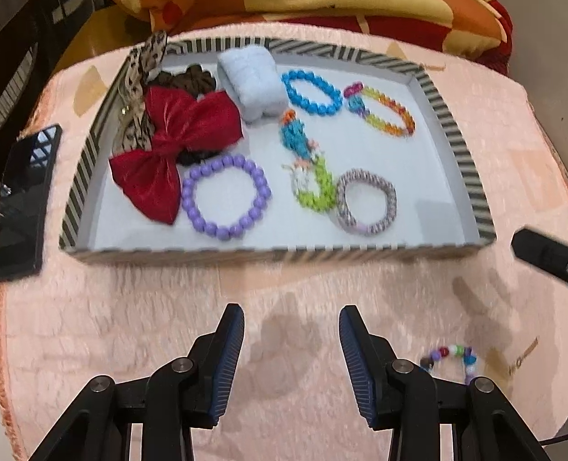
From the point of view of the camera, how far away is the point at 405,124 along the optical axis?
0.868 ft

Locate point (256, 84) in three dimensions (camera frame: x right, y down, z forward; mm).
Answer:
(-23, -122, 212)

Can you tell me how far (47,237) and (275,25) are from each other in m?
0.32

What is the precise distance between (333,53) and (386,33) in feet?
0.43

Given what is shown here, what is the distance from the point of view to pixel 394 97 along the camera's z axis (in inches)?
11.07

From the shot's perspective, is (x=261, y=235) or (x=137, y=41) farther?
(x=137, y=41)

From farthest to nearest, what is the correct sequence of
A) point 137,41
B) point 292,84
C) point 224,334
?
point 137,41, point 292,84, point 224,334

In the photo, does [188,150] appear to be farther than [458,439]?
Yes

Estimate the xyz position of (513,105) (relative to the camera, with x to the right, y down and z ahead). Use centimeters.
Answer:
(39.4, -22.6, 33.6)

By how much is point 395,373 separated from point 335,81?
0.29m

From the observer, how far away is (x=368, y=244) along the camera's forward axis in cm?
20.9

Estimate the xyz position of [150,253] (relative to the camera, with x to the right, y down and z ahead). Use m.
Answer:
(-0.079, 0.013, 0.154)

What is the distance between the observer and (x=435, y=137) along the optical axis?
259mm

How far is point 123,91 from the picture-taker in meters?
0.21

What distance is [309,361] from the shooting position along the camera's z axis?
0.17 m

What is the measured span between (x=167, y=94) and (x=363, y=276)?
0.663ft

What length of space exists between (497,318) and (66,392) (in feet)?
1.21

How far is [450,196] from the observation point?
0.24 metres

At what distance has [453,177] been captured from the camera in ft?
0.77

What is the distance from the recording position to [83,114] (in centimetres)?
22.6

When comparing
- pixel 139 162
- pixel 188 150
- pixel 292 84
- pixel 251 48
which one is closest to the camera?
pixel 139 162

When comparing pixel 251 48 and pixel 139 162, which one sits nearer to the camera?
pixel 139 162

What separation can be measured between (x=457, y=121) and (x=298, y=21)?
0.769 feet
